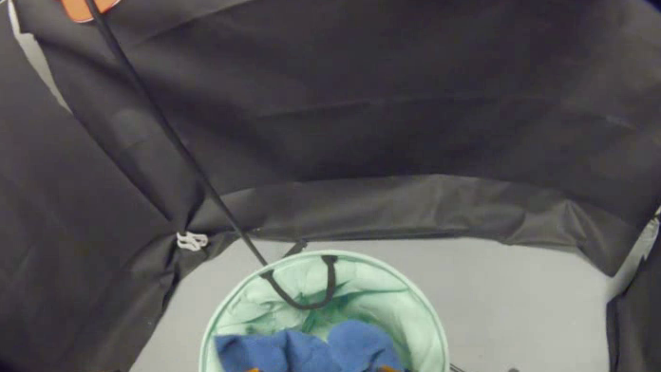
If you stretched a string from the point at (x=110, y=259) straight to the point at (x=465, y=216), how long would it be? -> About 118.6 cm, straight-line.
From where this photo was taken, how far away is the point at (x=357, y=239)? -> Roughly 97.0 cm from the viewpoint.
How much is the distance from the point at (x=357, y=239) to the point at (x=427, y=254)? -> 23.6 cm or so.
